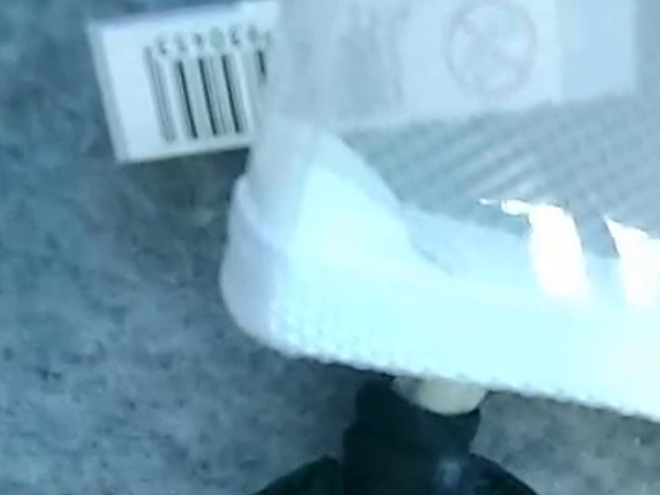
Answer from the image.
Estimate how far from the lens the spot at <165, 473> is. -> 12.9 cm
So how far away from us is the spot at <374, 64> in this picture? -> 10.9 cm
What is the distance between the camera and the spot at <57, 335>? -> 12.5 cm
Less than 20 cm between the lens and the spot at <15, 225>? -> Yes
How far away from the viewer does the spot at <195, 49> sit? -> 11.0 cm
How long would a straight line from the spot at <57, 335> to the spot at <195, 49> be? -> 4.6 cm
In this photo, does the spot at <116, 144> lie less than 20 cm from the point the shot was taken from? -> Yes
